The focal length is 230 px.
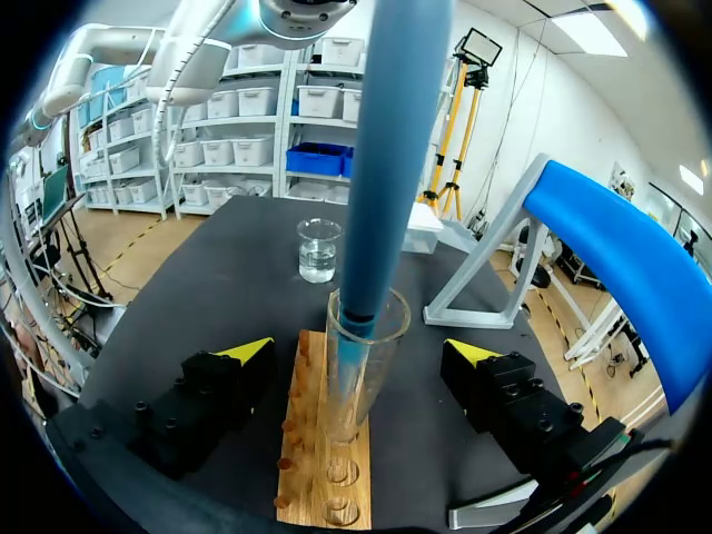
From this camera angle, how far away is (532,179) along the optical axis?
0.197 meters

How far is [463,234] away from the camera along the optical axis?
1.738ft

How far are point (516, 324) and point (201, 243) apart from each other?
2.056 ft

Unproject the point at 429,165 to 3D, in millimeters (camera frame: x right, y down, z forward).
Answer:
(643, -883, 2004)

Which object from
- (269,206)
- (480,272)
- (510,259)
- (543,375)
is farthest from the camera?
(510,259)

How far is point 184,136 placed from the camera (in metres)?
1.757

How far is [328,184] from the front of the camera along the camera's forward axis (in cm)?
202.6

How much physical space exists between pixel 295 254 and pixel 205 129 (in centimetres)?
242.3

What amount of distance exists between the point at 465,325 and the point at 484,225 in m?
2.480

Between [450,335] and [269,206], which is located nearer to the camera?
[450,335]

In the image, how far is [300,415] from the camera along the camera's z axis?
0.591ft

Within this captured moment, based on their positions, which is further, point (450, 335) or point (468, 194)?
point (468, 194)

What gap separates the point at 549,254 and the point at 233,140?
128.83 inches

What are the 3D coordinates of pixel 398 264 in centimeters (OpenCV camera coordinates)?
(7.2, 0.8, 44.3)

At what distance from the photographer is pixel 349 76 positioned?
1.465 metres

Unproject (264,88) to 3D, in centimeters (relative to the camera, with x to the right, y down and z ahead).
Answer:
(-71.4, -126.4, 128.2)

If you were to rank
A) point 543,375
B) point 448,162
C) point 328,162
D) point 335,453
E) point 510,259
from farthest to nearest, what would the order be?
point 510,259, point 448,162, point 328,162, point 543,375, point 335,453

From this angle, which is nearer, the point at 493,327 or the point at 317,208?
the point at 493,327

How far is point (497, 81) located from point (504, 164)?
3.024 ft

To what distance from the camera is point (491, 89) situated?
1588mm

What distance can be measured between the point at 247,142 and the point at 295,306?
1.721 m

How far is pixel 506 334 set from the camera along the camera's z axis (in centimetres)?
32.3

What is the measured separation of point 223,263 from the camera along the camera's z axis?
0.366 metres
